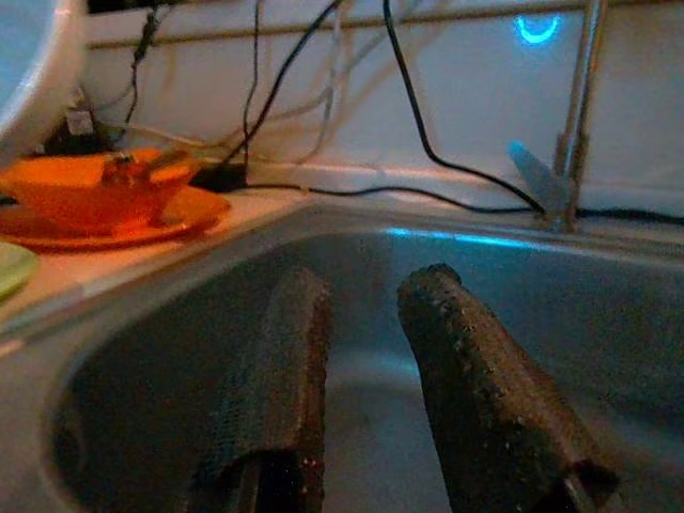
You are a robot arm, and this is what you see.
Say the depth of the surface at (x=369, y=103). Roughly is fine. Answer: Close to 501 millimeters.
Tell me how far into the scene the surface at (x=372, y=113) sits, measured from the camera. Roughly is fine. Answer: About 505 millimeters from the camera.
From the camera, how far is the faucet @ (x=572, y=119)? Roughly is fine. Answer: I'd say 382 millimeters.
How far from the faucet @ (x=572, y=119) is the orange plate @ (x=198, y=216)? Roughly is fine. Answer: Just about 362 millimeters.
which of the surface at (x=483, y=230) and the surface at (x=299, y=134) does the camera see from farther away Answer: That's the surface at (x=299, y=134).
Measured from the camera, is the surface at (x=241, y=176) farther than the orange plate @ (x=198, y=216)? Answer: yep
If I'm looking through this camera, how far away is the surface at (x=293, y=117)? Roughly is fine. Answer: The camera is 546 millimeters from the surface at (x=293, y=117).
